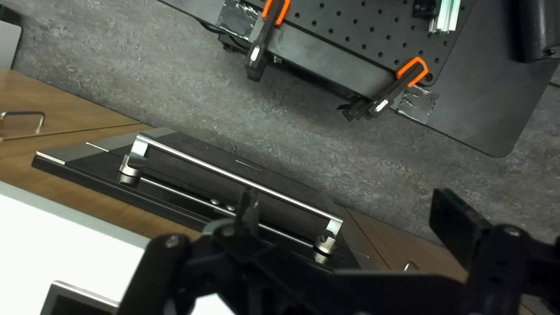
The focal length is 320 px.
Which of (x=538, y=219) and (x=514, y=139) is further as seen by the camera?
(x=538, y=219)

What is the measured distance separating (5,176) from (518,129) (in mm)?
723

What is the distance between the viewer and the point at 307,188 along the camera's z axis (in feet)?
3.343

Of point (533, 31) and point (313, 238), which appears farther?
point (313, 238)

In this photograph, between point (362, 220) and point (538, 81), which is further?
point (362, 220)

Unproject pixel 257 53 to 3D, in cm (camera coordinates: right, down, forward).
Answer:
(-3.1, -13.6, 41.4)

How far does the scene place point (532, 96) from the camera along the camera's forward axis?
47.2cm

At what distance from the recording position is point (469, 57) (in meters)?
0.460

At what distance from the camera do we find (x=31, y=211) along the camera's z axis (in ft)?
1.127

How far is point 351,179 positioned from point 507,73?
0.819 metres

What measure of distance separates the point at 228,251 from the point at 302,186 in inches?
35.81

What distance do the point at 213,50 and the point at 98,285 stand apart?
98.4 centimetres

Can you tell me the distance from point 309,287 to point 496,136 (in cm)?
51.1

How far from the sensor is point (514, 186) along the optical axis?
1259mm

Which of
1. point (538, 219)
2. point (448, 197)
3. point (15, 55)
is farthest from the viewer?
point (538, 219)

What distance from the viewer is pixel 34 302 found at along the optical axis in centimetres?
35.7

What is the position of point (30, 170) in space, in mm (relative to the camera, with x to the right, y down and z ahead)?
(-366, 18, 468)

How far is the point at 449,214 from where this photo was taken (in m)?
0.141

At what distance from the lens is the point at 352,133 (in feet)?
4.028

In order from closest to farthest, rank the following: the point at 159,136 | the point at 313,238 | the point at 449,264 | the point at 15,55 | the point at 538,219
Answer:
the point at 313,238
the point at 159,136
the point at 449,264
the point at 15,55
the point at 538,219

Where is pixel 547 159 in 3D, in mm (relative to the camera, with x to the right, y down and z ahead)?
(1024, 6, 1240)

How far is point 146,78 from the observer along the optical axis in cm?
119.3

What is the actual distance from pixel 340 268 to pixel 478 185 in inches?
39.23
